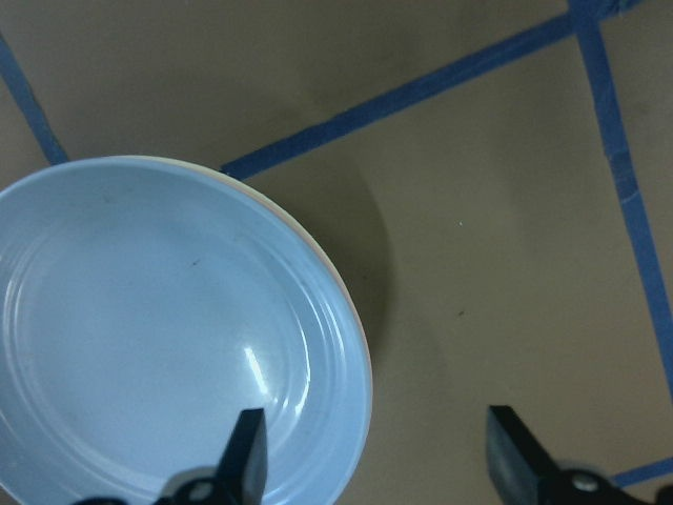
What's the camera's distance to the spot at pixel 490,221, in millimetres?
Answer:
Looks like 235 mm.
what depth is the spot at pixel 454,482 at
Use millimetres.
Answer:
It's roughly 276 mm from the lens.
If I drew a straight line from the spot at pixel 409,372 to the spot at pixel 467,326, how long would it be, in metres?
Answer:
Around 0.039 m, point to point.
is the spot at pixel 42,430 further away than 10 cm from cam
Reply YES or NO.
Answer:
YES.
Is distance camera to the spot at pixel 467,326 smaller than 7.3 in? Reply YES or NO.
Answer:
NO.
